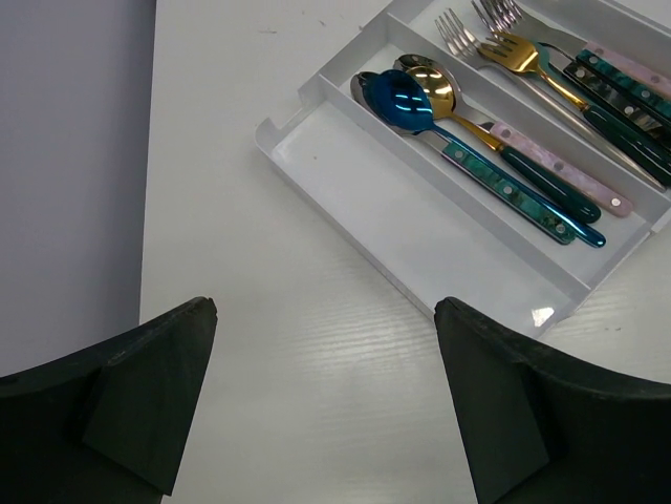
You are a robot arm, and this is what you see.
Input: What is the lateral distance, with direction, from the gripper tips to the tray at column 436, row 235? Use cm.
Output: Roughly 8.1 centimeters right.
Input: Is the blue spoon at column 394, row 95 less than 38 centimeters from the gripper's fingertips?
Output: Yes.
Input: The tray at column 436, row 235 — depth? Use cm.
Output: It's roughly 31.0 centimeters from the lens.
